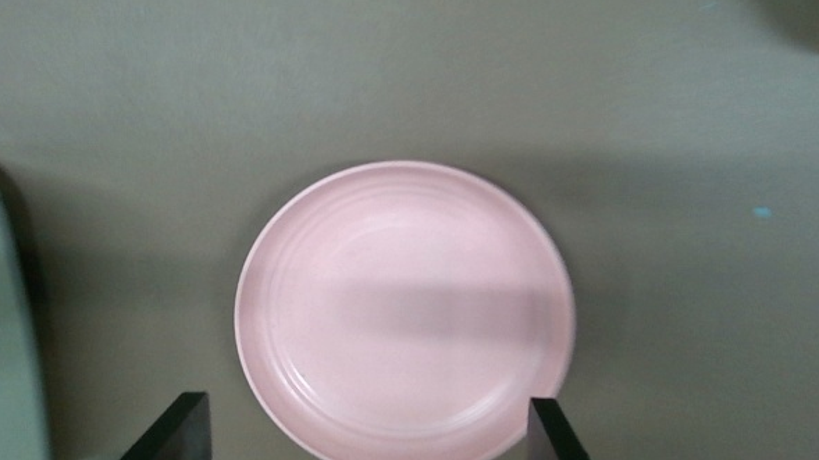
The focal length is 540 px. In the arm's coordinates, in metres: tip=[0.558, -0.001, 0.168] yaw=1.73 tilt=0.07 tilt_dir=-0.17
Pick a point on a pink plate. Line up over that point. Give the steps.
Pink plate: pixel (405, 316)
Where the gripper would land: (393, 280)
Gap right in the image ~ 0.007 m
Gap up in the image ~ -0.023 m
Image right, in the arm's axes = (cos(yaw), sin(yaw)) = (cos(1.73), sin(1.73)) = (-0.159, 0.987)
Image up, in the arm's axes = (-sin(yaw), cos(yaw)) = (-0.987, -0.159)
Move = gap right * image right + gap up * image up = 0.007 * (-0.159, 0.987) + (-0.023) * (-0.987, -0.159) = (0.022, 0.011) m
Target = tip + move = (0.558, -0.001) + (0.022, 0.011) = (0.580, 0.010) m
Distance to move = sqrt(0.022**2 + 0.011**2) = 0.025 m
Lined up before moving (within 0.02 m)? 0.025 >= 0.02, so no
